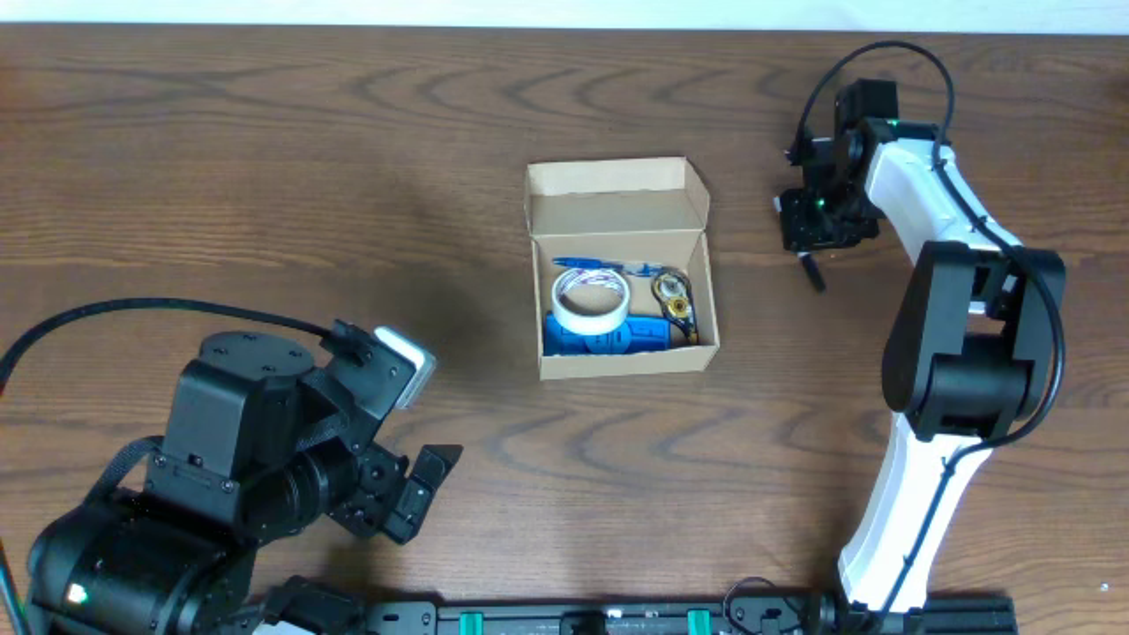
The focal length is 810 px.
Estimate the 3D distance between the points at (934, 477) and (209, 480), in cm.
49.5
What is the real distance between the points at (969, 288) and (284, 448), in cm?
44.4
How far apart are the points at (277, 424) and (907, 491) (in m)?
0.459
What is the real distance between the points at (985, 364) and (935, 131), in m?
0.259
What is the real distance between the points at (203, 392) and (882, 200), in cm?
55.9
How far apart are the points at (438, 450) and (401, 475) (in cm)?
4.1
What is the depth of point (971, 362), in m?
0.555
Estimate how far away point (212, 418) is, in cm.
39.2
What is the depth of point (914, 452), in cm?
58.9
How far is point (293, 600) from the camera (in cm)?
68.3
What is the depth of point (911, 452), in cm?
59.1
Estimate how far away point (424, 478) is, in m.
0.531
